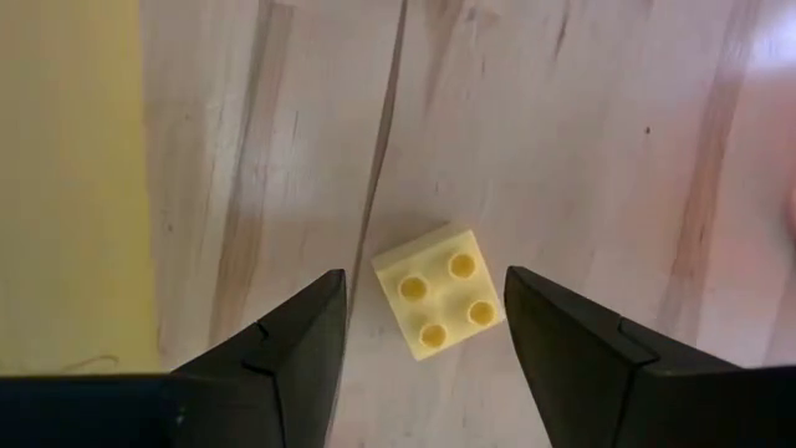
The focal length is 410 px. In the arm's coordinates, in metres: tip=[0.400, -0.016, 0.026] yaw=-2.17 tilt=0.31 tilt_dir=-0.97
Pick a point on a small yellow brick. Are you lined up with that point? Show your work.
Small yellow brick: at (438, 289)
Where the gripper would land: (425, 280)
Error right in the picture: about 0.004 m
Error up in the picture: about -0.004 m
Picture right, in the arm's axes = (cos(yaw), sin(yaw)) = (cos(-2.17), sin(-2.17)) = (-0.564, -0.826)
Picture up, in the arm's axes = (-sin(yaw), cos(yaw)) = (0.826, -0.564)
Move = error right * picture right + error up * picture up = 0.004 * (-0.564, -0.826) + (-0.004) * (0.826, -0.564) = (-0.006, -0.001) m
New position = tip + move = (0.400, -0.016) + (-0.006, -0.001) = (0.394, -0.017) m
Length of the move = sqrt((-0.006)^2 + (-0.001)^2) = 0.006 m
Lined up (within 0.02 m)? 0.006 < 0.02, so yes
